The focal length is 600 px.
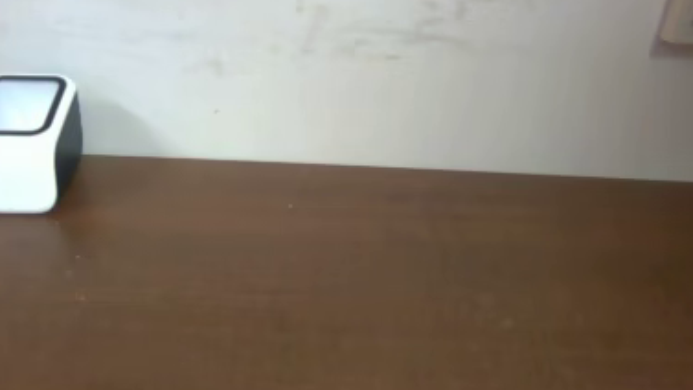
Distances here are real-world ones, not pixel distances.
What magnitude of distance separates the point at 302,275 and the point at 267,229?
76 millimetres

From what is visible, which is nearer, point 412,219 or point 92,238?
point 92,238

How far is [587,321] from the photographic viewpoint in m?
0.421

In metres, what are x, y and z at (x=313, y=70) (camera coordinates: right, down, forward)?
(-0.034, -0.121, 0.595)

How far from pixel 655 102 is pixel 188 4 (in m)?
0.469

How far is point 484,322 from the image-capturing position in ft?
1.343

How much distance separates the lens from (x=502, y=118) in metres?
0.630

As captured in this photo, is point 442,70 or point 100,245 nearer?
point 100,245

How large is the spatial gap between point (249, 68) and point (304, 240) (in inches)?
7.81

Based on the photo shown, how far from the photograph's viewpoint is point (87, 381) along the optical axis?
1.058ft

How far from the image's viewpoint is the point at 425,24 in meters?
0.583

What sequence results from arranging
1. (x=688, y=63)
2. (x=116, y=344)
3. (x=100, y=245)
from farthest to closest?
(x=688, y=63), (x=100, y=245), (x=116, y=344)

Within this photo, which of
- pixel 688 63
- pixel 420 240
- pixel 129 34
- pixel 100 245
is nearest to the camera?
pixel 100 245

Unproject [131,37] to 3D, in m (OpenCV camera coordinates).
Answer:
(-0.209, -0.152, 0.570)

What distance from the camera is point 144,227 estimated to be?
1.604 feet

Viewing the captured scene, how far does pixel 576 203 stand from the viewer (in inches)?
23.58

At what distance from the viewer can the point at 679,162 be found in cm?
66.2

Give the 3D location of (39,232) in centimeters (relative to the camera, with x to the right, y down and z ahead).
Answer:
(-25.2, 3.1, 46.6)

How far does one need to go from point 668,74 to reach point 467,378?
0.421 m

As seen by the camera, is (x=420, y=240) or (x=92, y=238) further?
(x=420, y=240)

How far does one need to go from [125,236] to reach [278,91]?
220mm

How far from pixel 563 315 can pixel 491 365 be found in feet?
0.279

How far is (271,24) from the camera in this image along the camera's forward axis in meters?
0.574
